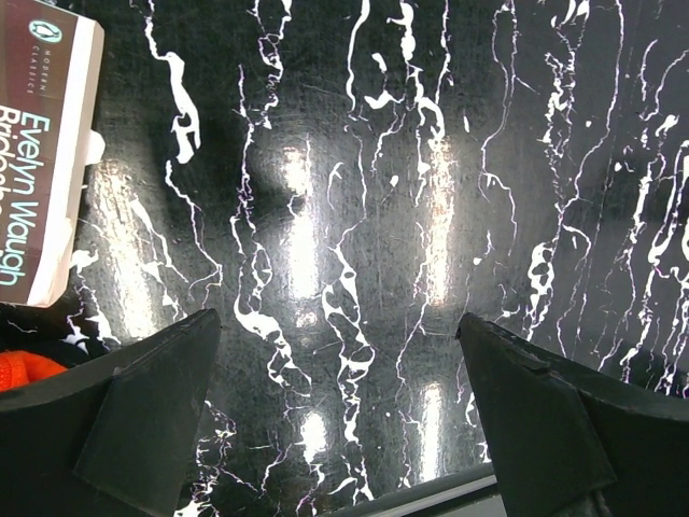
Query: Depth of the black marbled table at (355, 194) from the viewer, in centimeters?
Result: 25.6 cm.
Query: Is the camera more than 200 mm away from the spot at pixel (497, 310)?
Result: Yes.
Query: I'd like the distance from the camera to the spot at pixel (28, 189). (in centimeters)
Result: 17.9 cm.
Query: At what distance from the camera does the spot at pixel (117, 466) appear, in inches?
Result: 3.3 in.
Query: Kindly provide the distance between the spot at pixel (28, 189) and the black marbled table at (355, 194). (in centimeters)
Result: 16.2 cm.
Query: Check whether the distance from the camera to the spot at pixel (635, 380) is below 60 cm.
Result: Yes.
